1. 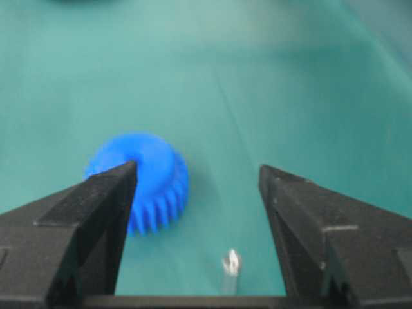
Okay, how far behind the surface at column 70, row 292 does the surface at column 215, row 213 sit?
238 mm
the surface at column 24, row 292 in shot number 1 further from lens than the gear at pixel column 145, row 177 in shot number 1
No
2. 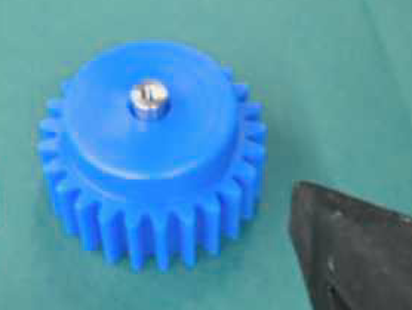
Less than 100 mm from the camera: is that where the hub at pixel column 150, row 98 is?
No
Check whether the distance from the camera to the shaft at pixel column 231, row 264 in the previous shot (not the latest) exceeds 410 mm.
No
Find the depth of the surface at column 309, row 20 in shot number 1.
533 mm
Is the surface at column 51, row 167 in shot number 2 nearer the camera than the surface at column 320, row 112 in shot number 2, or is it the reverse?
The surface at column 51, row 167 in shot number 2
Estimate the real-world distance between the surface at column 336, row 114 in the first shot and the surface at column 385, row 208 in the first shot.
116 mm
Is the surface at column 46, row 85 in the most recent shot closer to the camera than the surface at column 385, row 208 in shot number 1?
No
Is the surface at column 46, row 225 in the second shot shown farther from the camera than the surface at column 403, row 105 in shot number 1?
No
